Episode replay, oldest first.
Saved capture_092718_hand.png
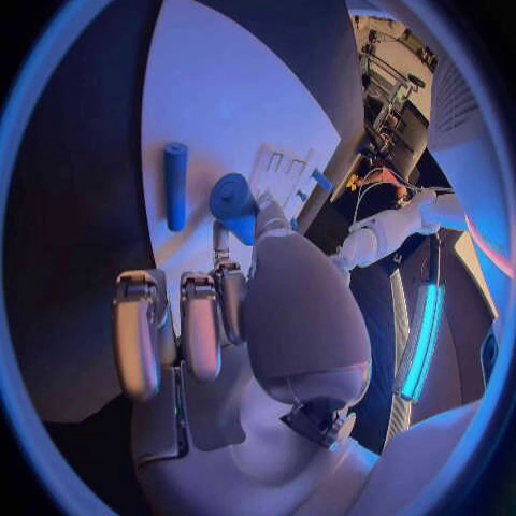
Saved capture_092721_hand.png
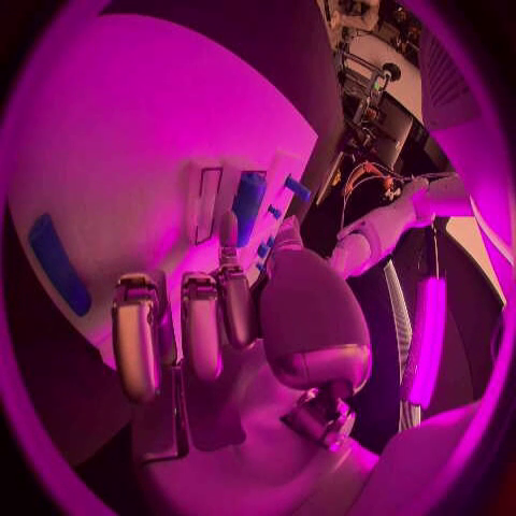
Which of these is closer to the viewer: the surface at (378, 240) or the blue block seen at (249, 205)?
the blue block seen at (249, 205)

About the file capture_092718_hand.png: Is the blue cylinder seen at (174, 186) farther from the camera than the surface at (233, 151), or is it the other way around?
the surface at (233, 151)

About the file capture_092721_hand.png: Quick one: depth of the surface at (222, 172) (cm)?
9.7 centimetres

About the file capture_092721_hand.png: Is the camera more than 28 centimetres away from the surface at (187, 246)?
no

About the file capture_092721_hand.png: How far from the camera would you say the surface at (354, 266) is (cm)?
31.2 centimetres

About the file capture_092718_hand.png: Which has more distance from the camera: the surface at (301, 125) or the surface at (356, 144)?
the surface at (356, 144)

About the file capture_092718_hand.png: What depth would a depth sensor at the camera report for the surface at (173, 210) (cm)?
8.4 centimetres

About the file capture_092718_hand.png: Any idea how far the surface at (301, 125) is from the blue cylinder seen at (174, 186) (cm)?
16.0 centimetres

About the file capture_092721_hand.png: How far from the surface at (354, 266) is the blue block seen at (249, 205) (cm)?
32.3 centimetres

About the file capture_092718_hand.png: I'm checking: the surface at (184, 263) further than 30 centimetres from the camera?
no

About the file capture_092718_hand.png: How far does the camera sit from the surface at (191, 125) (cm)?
7.0 centimetres

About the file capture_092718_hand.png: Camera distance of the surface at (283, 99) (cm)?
10.2 centimetres

